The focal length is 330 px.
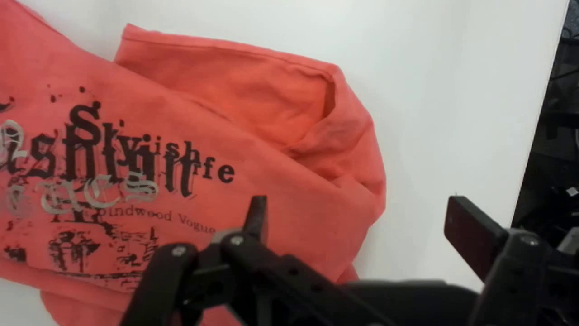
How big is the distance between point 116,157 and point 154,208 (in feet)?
0.153

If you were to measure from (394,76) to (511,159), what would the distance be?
132mm

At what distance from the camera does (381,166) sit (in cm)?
27.3

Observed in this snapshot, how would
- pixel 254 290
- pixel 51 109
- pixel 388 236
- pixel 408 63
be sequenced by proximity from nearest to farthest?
pixel 254 290 < pixel 51 109 < pixel 408 63 < pixel 388 236

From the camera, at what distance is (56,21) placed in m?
0.238

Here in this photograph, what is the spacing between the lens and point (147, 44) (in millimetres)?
231

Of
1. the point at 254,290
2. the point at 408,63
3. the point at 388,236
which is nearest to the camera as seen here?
the point at 254,290

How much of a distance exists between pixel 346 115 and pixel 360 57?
50mm

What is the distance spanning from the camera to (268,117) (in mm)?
263

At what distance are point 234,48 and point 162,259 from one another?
0.174 m

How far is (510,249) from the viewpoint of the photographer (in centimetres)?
10.6

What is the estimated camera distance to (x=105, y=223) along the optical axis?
251 mm

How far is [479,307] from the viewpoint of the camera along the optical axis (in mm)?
76

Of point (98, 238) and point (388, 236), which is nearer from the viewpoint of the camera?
point (98, 238)

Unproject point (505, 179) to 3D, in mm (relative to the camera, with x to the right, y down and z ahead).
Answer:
(190, 14, 295)

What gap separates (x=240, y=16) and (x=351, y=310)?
0.228 meters

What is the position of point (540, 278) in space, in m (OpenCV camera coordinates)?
(0.066, 0.031, 0.088)

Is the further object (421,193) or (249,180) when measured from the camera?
(421,193)

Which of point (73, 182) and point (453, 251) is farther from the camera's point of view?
point (453, 251)

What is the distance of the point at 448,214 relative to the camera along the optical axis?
0.157m

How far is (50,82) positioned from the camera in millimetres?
228

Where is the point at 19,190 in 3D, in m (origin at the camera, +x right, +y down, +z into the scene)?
(-0.195, 0.019, 0.239)

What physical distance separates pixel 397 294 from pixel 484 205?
25.3 cm
